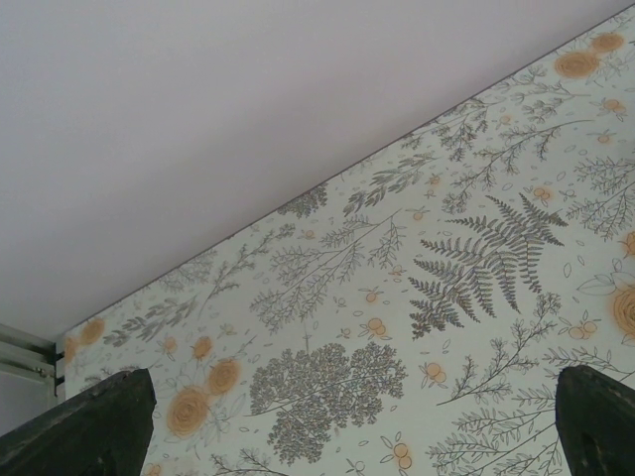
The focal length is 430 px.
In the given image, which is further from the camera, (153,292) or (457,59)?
(153,292)

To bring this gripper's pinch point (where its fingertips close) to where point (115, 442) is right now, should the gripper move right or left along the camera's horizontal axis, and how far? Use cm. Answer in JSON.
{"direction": "left", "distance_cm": 4.6}

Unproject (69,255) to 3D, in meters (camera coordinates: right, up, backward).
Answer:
(-0.237, -0.017, -0.425)

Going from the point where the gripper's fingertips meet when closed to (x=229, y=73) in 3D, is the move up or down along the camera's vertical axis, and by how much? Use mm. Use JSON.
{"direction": "up", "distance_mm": 168}

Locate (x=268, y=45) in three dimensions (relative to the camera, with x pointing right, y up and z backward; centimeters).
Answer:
(-3.9, 15.6, -34.8)

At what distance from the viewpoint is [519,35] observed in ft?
1.38

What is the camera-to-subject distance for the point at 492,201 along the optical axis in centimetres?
37.0

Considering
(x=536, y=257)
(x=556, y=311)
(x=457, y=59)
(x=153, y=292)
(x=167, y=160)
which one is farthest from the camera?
(x=153, y=292)

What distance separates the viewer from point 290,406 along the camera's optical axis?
34.2 cm

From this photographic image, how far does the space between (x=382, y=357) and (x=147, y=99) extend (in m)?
0.28

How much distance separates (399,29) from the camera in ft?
1.23

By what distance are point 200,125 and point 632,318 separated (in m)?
0.37

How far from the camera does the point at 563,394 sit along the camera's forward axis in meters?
0.09

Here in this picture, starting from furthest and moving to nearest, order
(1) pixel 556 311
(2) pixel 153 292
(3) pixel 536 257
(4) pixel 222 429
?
1. (2) pixel 153 292
2. (4) pixel 222 429
3. (3) pixel 536 257
4. (1) pixel 556 311

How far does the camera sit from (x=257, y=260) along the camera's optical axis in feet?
1.42

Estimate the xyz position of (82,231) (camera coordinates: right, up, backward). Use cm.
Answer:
(-21.8, 0.6, -41.2)

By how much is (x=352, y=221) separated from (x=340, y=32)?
16.7 cm

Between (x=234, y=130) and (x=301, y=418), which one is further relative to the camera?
(x=234, y=130)

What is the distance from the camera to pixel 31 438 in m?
0.07

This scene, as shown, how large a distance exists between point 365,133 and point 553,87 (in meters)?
0.19

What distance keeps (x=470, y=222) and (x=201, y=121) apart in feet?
0.82

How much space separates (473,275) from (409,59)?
21.1cm

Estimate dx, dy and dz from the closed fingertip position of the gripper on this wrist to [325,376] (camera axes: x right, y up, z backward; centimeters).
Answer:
(-0.1, -7.6, -24.9)

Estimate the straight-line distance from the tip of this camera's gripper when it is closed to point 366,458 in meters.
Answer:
0.24

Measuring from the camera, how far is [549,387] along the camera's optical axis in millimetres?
282

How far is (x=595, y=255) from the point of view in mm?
314
